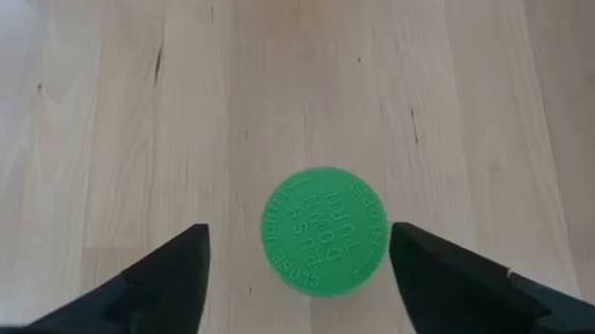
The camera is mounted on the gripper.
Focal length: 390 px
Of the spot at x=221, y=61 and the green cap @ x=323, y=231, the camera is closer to the green cap @ x=323, y=231.
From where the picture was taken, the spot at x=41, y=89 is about 26 cm away.
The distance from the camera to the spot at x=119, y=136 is 25 cm.
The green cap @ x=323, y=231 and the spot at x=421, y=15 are 19 cm apart.
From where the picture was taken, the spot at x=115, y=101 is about 26 cm away.
